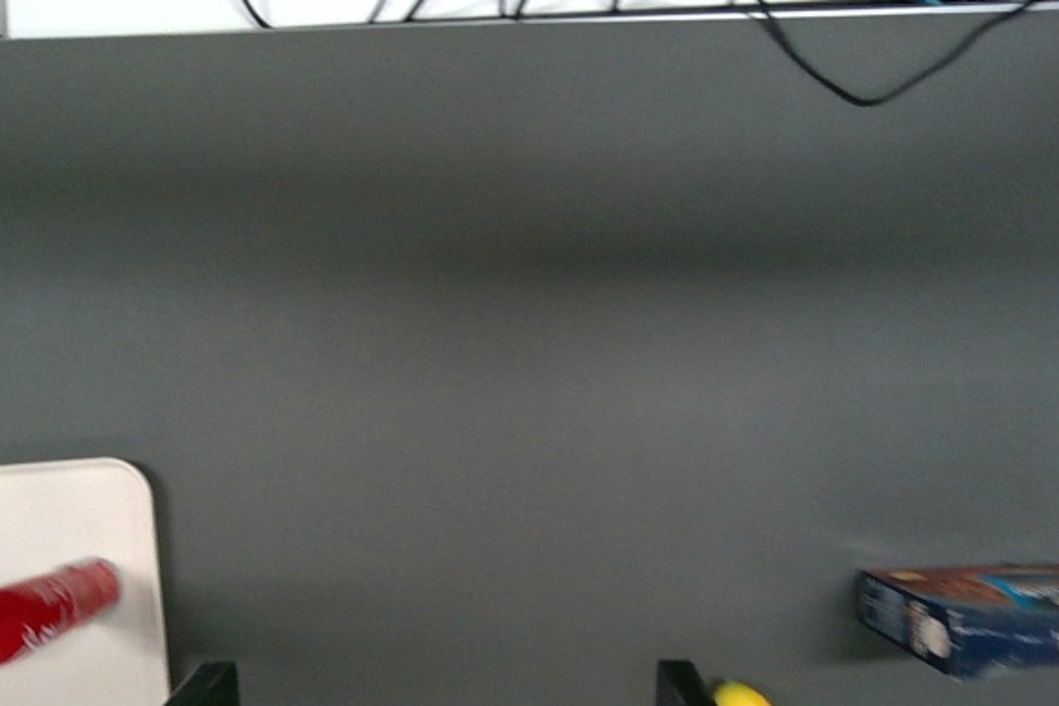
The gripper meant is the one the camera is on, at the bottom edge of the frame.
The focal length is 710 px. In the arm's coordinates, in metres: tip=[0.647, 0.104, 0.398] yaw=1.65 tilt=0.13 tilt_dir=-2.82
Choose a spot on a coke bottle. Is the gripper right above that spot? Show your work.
Coke bottle: pixel (17, 618)
Going straight down, the gripper lands at: (492, 494)
Offset right in the picture ≈ -0.288 m
Offset up in the picture ≈ -0.056 m
Picture right, in the arm's axes = (cos(yaw), sin(yaw)) = (cos(1.65), sin(1.65)) = (-0.079, 0.997)
Picture up, in the arm's axes = (-sin(yaw), cos(yaw)) = (-0.997, -0.079)
Move = offset right · picture right + offset up · picture up = -0.288 · (-0.079, 0.997) + (-0.056) · (-0.997, -0.079) = (0.079, -0.283) m
Target = tip + move = (0.647, 0.104) + (0.079, -0.283) = (0.726, -0.179) m
Distance to move = √(0.079² + (-0.283)²) = 0.294 m
Lined up (within 0.02 m)? 0.294 ≥ 0.02, so no
